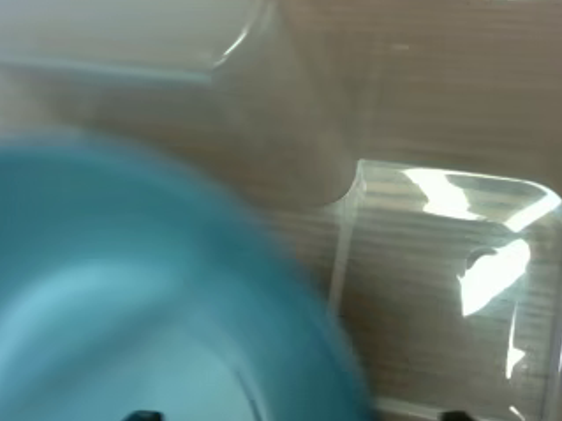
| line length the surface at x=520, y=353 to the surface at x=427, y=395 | 3.1cm |
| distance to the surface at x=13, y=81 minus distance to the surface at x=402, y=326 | 4.1cm |
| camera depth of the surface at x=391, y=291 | 18.1cm |
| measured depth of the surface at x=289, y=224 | 19.2cm |
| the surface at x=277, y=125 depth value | 19.8cm |
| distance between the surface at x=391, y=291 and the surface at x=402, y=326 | 1.2cm |
